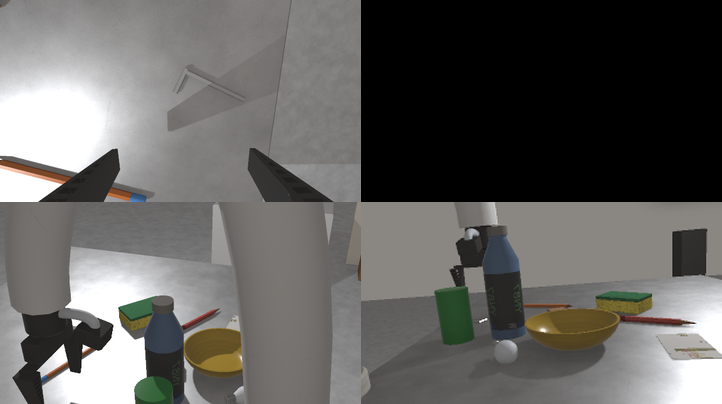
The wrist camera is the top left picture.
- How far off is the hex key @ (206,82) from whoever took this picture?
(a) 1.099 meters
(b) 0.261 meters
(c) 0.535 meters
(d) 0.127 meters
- d
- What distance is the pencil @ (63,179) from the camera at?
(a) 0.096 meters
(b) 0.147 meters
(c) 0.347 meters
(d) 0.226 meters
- b
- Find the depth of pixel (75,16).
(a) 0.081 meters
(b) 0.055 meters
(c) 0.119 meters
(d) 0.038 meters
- c
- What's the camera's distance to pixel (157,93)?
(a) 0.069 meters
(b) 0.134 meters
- b
